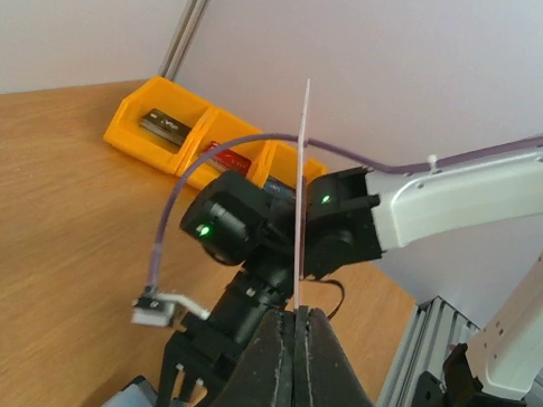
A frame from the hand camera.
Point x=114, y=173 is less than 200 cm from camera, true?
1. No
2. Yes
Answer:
2
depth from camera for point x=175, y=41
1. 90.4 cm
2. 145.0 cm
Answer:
1
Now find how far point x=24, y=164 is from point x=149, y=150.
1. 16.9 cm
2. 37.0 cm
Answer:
1
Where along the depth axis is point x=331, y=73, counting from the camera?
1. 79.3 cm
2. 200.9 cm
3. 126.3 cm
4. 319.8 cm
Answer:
1
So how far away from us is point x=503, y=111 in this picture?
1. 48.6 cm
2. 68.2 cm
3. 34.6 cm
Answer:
2
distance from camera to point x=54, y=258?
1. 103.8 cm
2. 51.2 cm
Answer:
2
